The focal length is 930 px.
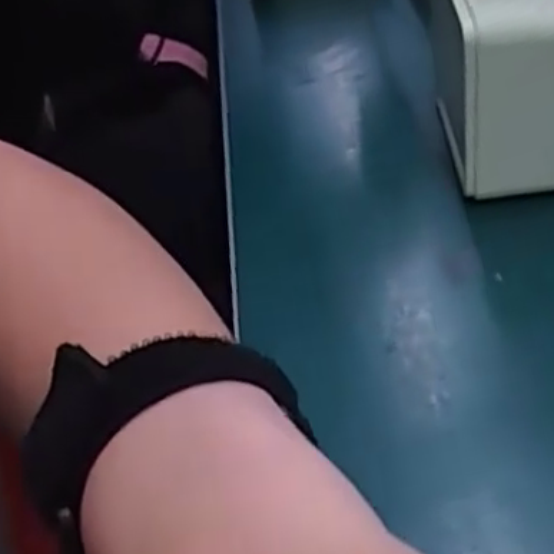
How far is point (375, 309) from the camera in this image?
2.753ft

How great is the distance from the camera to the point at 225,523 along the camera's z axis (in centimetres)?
17.9

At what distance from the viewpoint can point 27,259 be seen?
30.3 centimetres

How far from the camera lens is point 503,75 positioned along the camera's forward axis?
45.6 centimetres

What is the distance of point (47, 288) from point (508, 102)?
0.27 m

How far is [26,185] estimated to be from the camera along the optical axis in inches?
12.34

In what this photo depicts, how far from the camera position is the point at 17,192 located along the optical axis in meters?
0.31

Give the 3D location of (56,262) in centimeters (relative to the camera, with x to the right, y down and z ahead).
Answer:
(-6.9, -0.5, 30.1)

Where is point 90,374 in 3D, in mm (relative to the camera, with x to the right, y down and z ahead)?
(-42, 22, 216)

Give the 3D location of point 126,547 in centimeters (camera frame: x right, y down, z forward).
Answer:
(-2.8, 5.1, 18.3)

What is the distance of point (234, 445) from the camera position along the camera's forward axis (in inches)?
7.61

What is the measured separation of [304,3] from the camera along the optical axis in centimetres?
81.8

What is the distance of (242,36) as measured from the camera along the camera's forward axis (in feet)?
2.75
